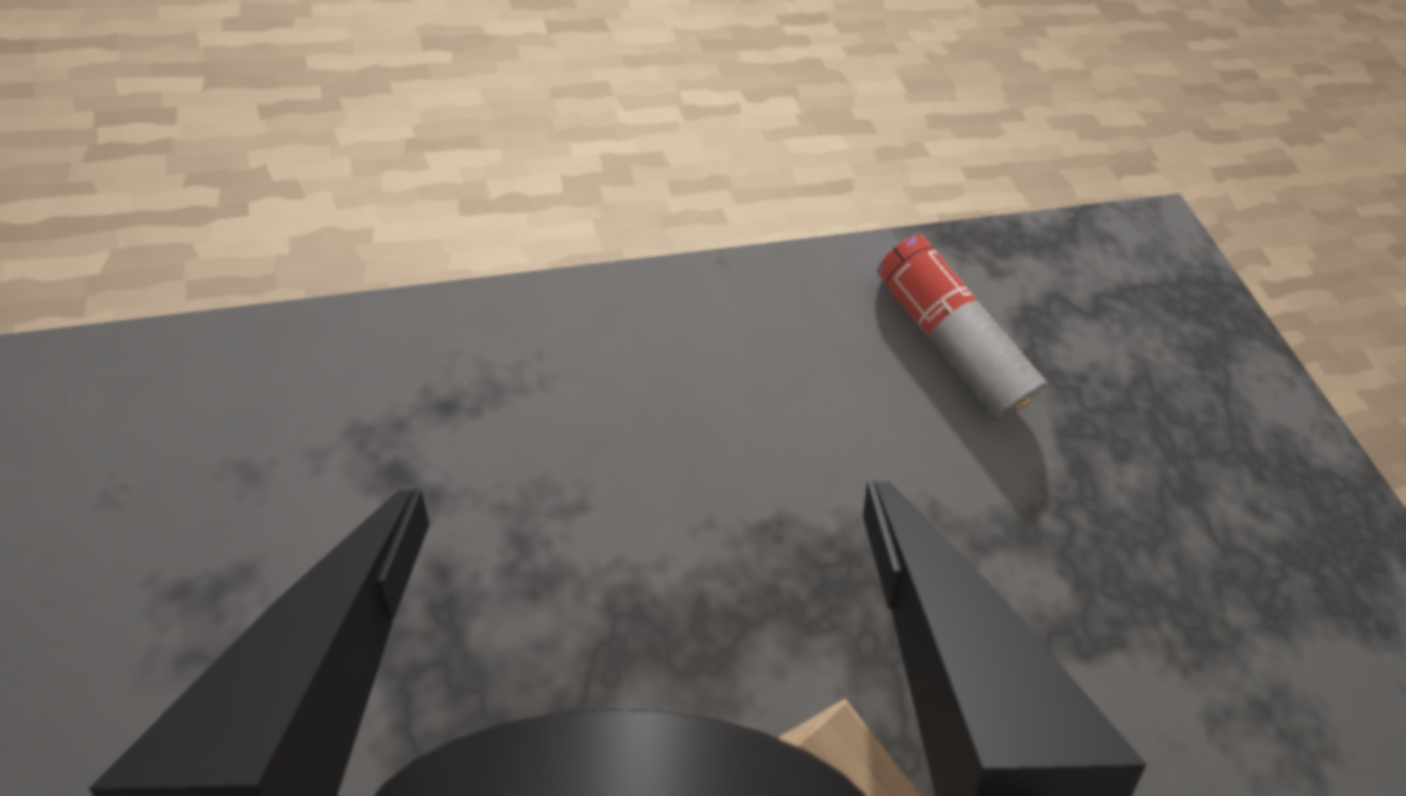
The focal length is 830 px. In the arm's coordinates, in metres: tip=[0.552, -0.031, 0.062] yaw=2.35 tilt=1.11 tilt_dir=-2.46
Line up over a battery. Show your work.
Battery: pixel (960, 327)
Where the gripper would land, going straight down: (616, 597)
Error right in the image ≈ 0.114 m
Error up in the image ≈ 0.091 m
Image right, in the arm's axes = (cos(yaw), sin(yaw)) = (cos(2.35), sin(2.35)) = (-0.703, 0.711)
Image up, in the arm's axes = (-sin(yaw), cos(yaw)) = (-0.711, -0.703)
Move = error right × image right + error up × image up = 0.114 × (-0.703, 0.711) + 0.091 × (-0.711, -0.703) = (-0.145, 0.017) m
Target = tip + move = (0.552, -0.031) + (-0.145, 0.017) = (0.407, -0.014) m
Length of the move = √((-0.145)² + 0.017²) = 0.146 m
Lined up before the move (within 0.02 m)? 0.146 ≥ 0.02, so no
